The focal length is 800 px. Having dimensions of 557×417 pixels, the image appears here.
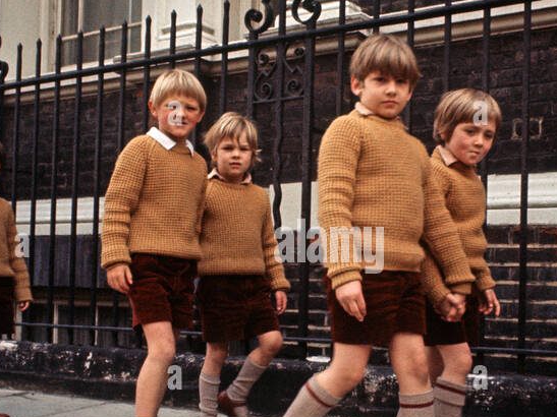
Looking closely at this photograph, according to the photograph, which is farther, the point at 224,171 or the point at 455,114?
the point at 224,171

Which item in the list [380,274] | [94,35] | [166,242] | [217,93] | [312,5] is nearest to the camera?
[380,274]

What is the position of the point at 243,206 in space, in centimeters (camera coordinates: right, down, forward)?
(-16, 0, 398)

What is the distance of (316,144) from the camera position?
677 cm

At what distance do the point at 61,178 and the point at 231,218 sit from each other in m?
4.57

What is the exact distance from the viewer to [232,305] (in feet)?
13.0

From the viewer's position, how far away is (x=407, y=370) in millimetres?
2786

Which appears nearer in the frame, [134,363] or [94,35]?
[134,363]

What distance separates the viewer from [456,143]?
10.5ft

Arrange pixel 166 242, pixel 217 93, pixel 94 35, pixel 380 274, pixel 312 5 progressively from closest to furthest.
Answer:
pixel 380 274, pixel 166 242, pixel 312 5, pixel 217 93, pixel 94 35

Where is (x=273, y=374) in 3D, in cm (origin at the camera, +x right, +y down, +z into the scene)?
(-3, 96, 455)

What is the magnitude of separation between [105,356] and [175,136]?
7.22ft

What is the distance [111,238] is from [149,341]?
464 mm

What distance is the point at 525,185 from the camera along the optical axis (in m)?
3.85

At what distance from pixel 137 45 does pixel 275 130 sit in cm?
405

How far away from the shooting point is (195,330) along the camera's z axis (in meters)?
5.97

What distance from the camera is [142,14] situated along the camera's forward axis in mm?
8623

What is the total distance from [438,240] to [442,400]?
677mm

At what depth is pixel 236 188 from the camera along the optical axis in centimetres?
400

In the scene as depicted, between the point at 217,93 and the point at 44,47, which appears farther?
the point at 44,47

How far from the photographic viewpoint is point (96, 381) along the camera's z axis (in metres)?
5.33

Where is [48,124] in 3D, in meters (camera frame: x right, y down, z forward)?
(-2.29, -0.82, 8.38)

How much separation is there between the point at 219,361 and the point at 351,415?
848 millimetres
